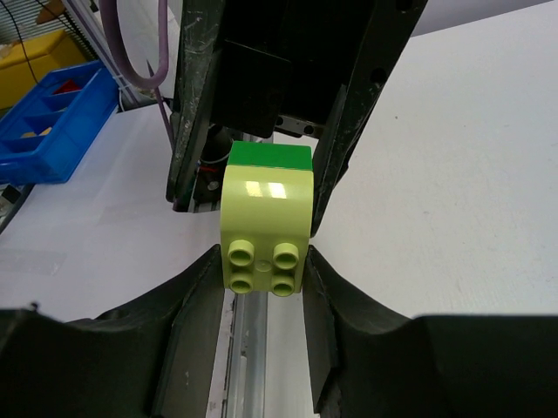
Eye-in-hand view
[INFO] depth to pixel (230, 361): 37.0 cm
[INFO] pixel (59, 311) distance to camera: 48.0 cm
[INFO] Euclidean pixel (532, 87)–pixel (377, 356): 63.0 cm
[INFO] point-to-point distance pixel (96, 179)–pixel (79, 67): 35.5 cm
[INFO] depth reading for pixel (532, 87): 51.1 cm
